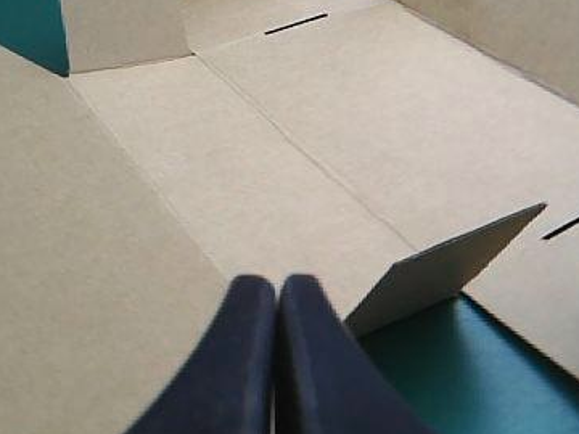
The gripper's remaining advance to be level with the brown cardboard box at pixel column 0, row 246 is 25.9 centimetres.
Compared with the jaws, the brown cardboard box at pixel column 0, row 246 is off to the left.
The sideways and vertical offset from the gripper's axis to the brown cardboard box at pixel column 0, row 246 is 13.9 centimetres left and 13.3 centimetres down.
